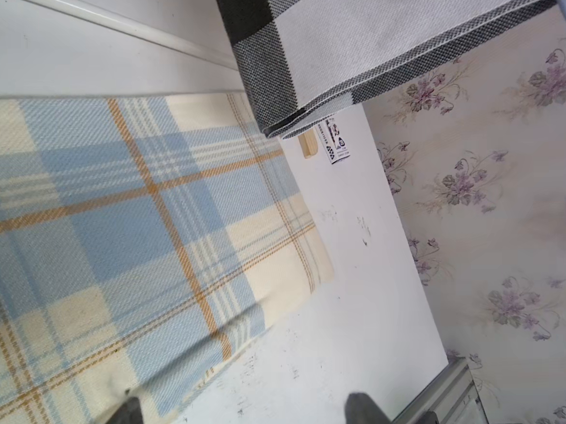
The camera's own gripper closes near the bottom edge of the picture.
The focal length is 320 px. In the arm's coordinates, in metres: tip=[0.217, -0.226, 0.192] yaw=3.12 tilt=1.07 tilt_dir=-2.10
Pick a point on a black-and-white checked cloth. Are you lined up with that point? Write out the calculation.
Black-and-white checked cloth: pixel (347, 16)
Where the gripper would land if lowered straight down: (76, 390)
Offset right in the picture ≈ 0.113 m
Offset up in the picture ≈ 0.268 m
Picture right, in the arm's axes = (cos(yaw), sin(yaw)) = (cos(3.12), sin(3.12)) = (-1.000, 0.022)
Picture up, in the arm's axes = (-sin(yaw), cos(yaw)) = (-0.022, -1.000)
Move = offset right × picture right + offset up × picture up = 0.113 × (-1.000, 0.022) + 0.268 × (-0.022, -1.000) = (-0.119, -0.266) m
Target = tip + move = (0.217, -0.226) + (-0.119, -0.266) = (0.098, -0.492) m
Length of the move = √((-0.119)² + (-0.266)²) = 0.291 m
Lined up (within 0.02 m)? 0.291 ≥ 0.02, so no
